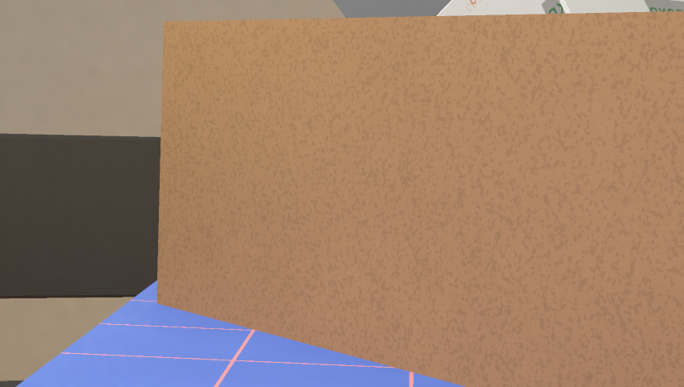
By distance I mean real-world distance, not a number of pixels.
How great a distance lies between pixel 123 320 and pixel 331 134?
76 mm

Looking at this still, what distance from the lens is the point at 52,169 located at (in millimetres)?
2267

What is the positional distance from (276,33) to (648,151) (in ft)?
0.378

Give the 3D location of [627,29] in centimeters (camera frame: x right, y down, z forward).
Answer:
(5.1, -2.9, 26.0)

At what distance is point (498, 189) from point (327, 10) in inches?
116.69

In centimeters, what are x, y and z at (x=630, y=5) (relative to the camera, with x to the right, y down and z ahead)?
(6.6, -4.3, 33.3)

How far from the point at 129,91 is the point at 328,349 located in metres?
3.211

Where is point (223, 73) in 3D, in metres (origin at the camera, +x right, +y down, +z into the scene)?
(-0.029, -0.030, 0.361)

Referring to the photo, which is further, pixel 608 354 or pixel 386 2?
pixel 386 2

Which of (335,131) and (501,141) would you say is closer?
(501,141)

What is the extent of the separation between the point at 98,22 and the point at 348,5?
119.66 inches

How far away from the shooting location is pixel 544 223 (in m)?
0.276

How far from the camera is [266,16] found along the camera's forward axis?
10.815 ft

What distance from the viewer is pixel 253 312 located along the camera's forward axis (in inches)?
13.89

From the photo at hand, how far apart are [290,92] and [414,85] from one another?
4.4 centimetres

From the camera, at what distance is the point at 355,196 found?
321mm

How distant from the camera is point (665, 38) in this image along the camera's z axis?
9.96 inches

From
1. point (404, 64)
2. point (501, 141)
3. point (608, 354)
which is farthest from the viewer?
point (404, 64)

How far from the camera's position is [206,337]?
340 mm

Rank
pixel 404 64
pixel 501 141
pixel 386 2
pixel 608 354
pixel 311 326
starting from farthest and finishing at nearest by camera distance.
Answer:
pixel 386 2 → pixel 311 326 → pixel 404 64 → pixel 501 141 → pixel 608 354

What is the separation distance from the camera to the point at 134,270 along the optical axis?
231.8cm

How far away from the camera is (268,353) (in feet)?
1.059
